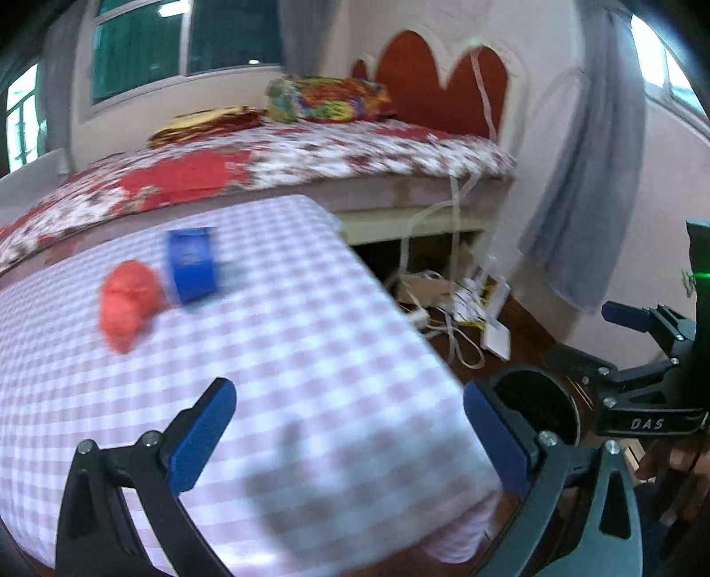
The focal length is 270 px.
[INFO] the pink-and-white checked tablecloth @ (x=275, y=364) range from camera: 21.3 cm.
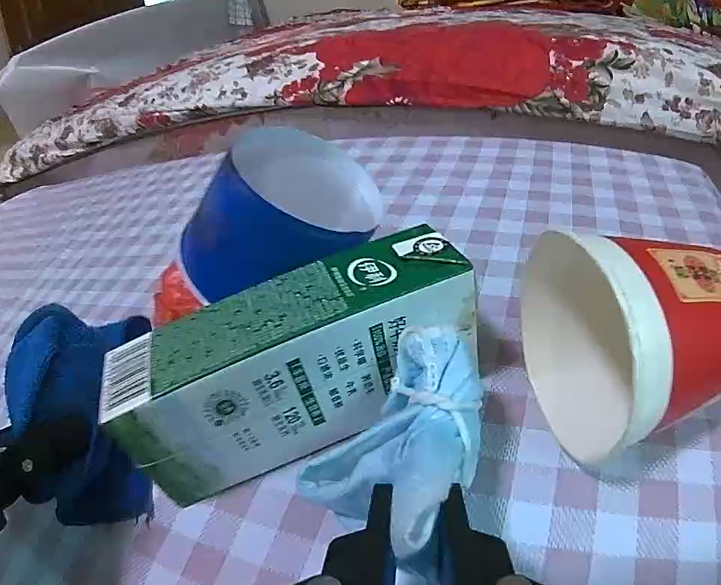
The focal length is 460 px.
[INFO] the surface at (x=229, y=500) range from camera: 15.2 cm.
